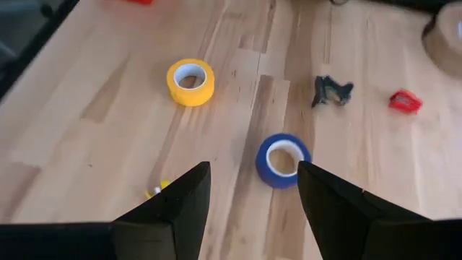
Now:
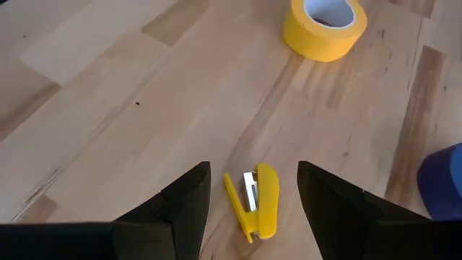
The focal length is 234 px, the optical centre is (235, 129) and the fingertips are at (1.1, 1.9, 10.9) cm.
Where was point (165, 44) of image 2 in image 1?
[98, 122]
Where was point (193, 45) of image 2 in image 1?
[115, 117]
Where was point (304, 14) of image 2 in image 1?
[175, 84]
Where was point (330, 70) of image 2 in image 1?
[203, 109]
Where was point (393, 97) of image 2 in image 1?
[242, 116]
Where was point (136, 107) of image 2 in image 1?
[89, 168]
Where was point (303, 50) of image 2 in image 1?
[183, 102]
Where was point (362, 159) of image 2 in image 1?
[224, 160]
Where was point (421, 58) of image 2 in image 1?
[259, 84]
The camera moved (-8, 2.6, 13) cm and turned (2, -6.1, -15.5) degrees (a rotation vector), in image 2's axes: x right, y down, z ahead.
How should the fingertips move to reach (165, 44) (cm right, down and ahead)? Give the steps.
Same point in image 1: (98, 122)
Lens distortion: small
Corrected for the turn = (98, 122) rotated by (-2, 6.1, 15.5) degrees = (135, 99)
Disparity in y = 99 - 44 = 55 px
Pixels from centre = 99 - 129 = -30 px
Depth = (focal length * move down - pixels from centre * move ahead) / disparity = (234 * 2.6 - (-30) * 13) / 55 = (608.4 - (-390)) / 55 = 998.4 / 55 = 18.2 cm
Right of the camera = (x - centre x) * depth / focal length = (165 - 235) * 18.2 / 234 = -5.4 cm
Down from the camera = (y - centre y) * depth / focal length = (44 - 129) * 18.2 / 234 = -6.6 cm
From the fingertips = (right, down, depth) - fingertips = (-5.4, -6.6, 18.2) - (1.1, 1.9, 10.9) = (-6.5, -8.5, 7.3) cm
Would the fingertips close on that exact spot? no
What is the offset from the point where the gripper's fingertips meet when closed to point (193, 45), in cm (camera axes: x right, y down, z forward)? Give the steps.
Same point in image 1: (115, 117)
Lens distortion: small
Corrected for the turn = (115, 117) rotated by (-2, 6.1, 15.5) degrees = (151, 99)
Disparity in y = 99 - 45 = 54 px
Pixels from centre = 99 - 129 = -30 px
Depth = (focal length * move down - pixels from centre * move ahead) / disparity = (234 * 2.6 - (-30) * 13) / 54 = (608.4 - (-390)) / 54 = 998.4 / 54 = 18.5 cm
Right of the camera = (x - centre x) * depth / focal length = (193 - 235) * 18.5 / 234 = -3.3 cm
Down from the camera = (y - centre y) * depth / focal length = (45 - 129) * 18.5 / 234 = -6.6 cm
From the fingertips = (right, down, depth) - fingertips = (-3.3, -6.6, 18.5) - (1.1, 1.9, 10.9) = (-4.4, -8.5, 7.6) cm
Would the fingertips close on that exact spot? no
